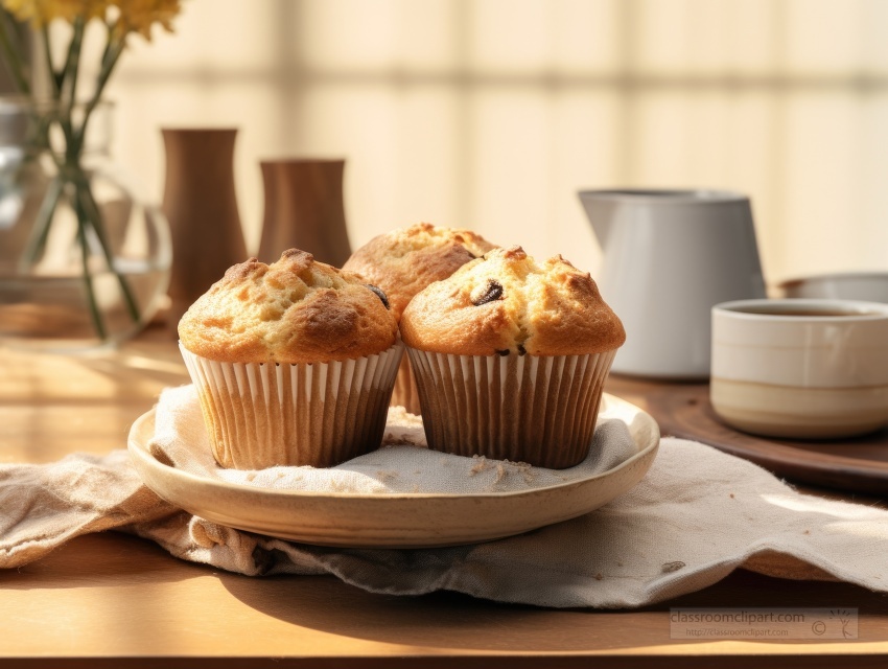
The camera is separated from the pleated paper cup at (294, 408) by 64.0 centimetres.
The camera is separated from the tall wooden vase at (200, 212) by 99.7 centimetres.
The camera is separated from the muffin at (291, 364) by 63.2 centimetres.
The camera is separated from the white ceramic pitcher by 85.9 centimetres.
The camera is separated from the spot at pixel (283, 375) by 63.6 centimetres.
